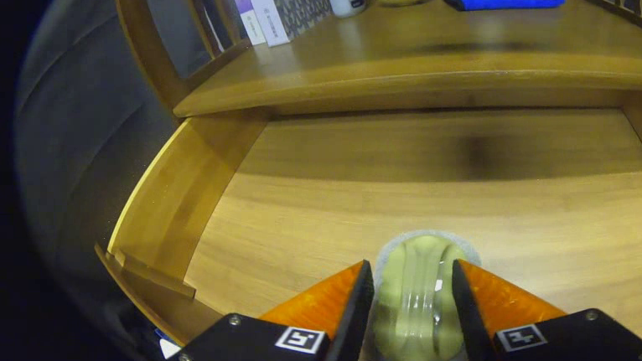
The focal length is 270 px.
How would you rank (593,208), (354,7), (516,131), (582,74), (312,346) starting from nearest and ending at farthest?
(312,346) < (582,74) < (593,208) < (516,131) < (354,7)

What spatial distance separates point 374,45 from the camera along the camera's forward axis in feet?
0.672

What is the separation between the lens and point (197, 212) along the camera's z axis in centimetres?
29.9

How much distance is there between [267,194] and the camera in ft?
0.976

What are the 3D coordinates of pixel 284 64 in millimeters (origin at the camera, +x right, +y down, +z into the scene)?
(-42, -125, 243)

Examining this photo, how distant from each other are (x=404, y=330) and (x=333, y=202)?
15.6 cm

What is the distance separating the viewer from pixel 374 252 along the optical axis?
8.10 inches

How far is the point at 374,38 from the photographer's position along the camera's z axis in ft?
0.717

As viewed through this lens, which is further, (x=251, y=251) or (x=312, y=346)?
(x=251, y=251)

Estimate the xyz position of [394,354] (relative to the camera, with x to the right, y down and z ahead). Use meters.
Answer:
(0.026, 0.102, 0.109)

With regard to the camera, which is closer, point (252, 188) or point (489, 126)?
point (489, 126)

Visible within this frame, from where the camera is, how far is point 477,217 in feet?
0.606

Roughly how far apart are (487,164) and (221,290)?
11.39 inches

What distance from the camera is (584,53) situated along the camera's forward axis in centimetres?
10.1

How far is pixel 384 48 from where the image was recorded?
194mm

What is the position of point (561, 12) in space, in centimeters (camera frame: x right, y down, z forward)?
(24.5, -21.2, 15.5)

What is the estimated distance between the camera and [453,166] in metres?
0.225

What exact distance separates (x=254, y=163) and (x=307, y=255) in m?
0.163

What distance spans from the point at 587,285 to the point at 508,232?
82mm

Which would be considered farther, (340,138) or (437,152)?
(340,138)

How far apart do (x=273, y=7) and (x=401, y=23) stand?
0.508 feet

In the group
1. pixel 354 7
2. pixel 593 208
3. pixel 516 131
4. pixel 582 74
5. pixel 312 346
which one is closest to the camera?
pixel 312 346

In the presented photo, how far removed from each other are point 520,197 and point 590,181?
72 mm
